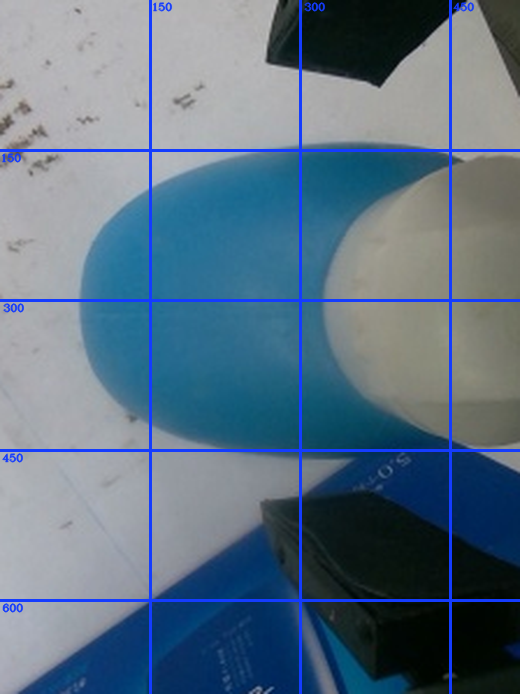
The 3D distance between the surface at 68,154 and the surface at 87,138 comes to 11 millimeters.
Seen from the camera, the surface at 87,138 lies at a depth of 217 millimeters.
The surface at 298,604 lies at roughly 186 millimeters from the camera.
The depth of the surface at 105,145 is 219 millimeters.
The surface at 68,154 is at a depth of 216 millimeters.
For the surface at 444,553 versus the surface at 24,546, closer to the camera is the surface at 444,553.
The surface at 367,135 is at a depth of 247 millimeters.
